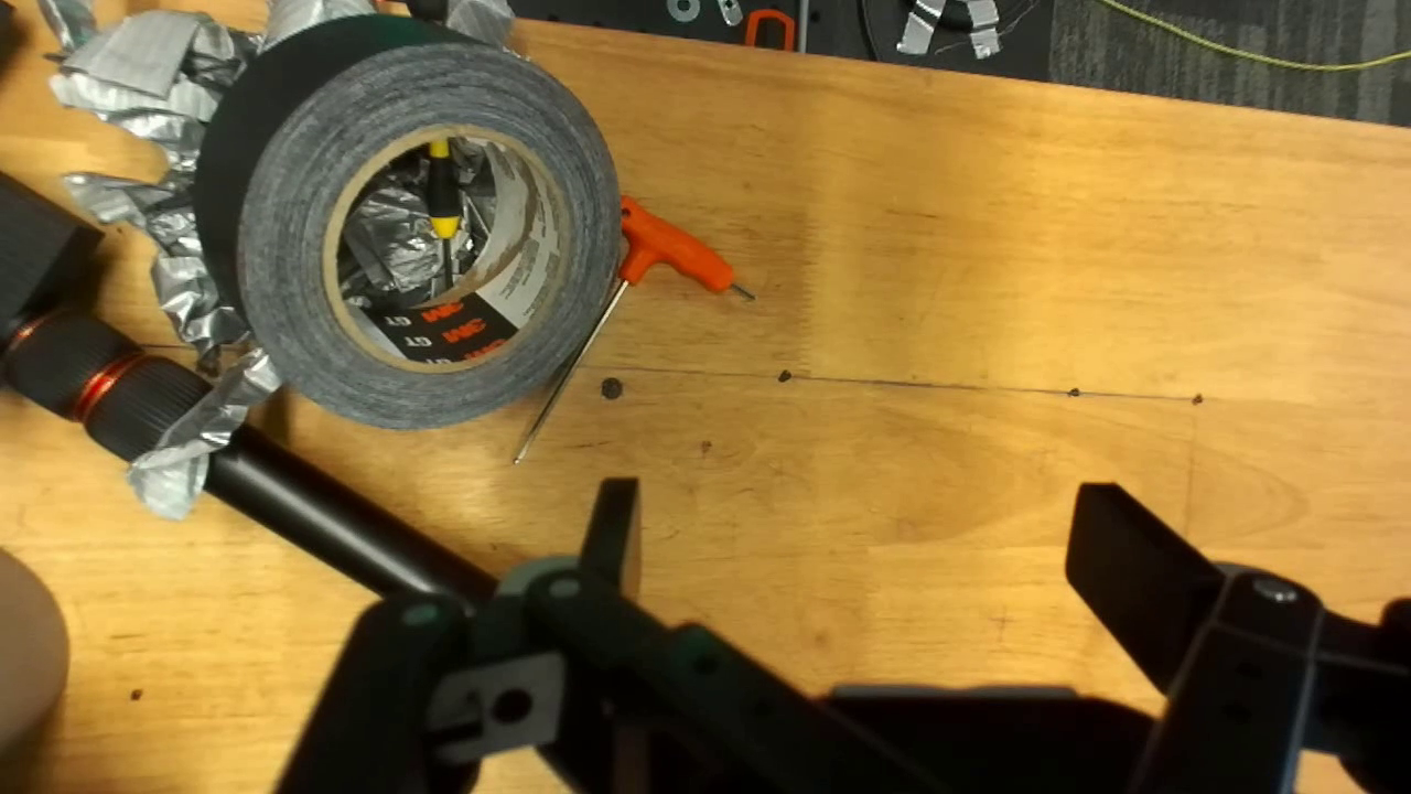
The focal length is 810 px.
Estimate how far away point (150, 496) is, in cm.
25.8
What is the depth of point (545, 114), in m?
0.255
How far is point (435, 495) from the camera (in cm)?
33.8
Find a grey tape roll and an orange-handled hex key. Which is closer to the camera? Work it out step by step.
Grey tape roll: pixel (379, 84), depth ≈ 21.9 cm
Orange-handled hex key: pixel (658, 244), depth ≈ 33.2 cm
Comparison: 21.9 < 33.2
Closer: grey tape roll
